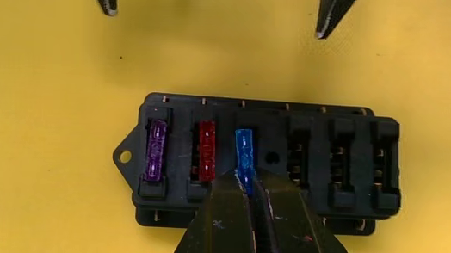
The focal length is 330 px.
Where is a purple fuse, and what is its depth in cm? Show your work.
Pixel: (158, 126)
Opposite edges: (152, 180), (159, 120)
Span in pixels = √((159 − 152)² + (180 − 120)²) = 60 px
Actual span ≈ 2.0 cm
Distance = focal length × actual span / span in pixels = 330 × 2.0 / 60 = 11.0 cm
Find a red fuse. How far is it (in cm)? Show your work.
Pixel: (206, 173)
Opposite edges: (206, 121), (206, 181)
Span in pixels = 181 − 121 = 60 px
Actual span ≈ 2.0 cm
Distance = focal length × actual span / span in pixels = 330 × 2.0 / 60 = 11.0 cm
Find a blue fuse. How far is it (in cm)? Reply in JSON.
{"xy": [244, 134], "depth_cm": 10.6}
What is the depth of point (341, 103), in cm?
13.7
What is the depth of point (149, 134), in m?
0.11
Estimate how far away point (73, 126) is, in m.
0.13
